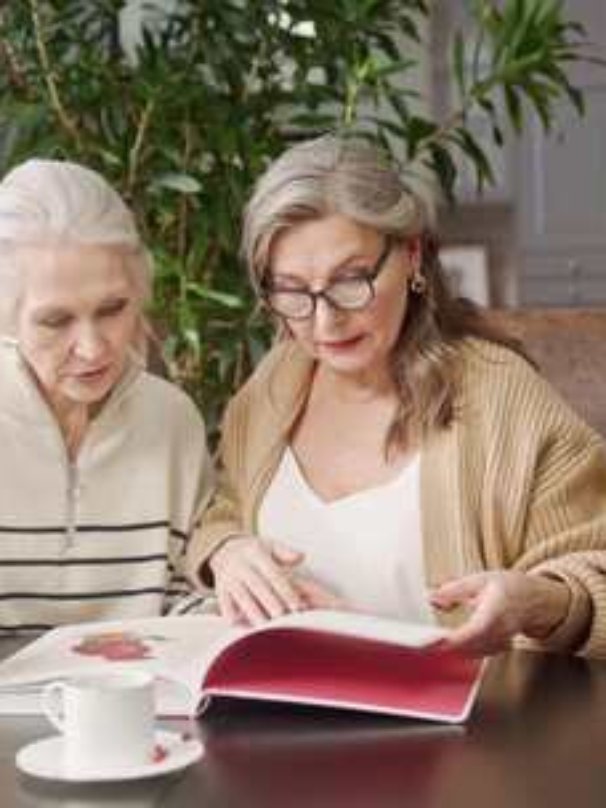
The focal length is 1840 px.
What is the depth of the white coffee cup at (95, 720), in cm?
136.7
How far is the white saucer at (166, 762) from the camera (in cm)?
138.7
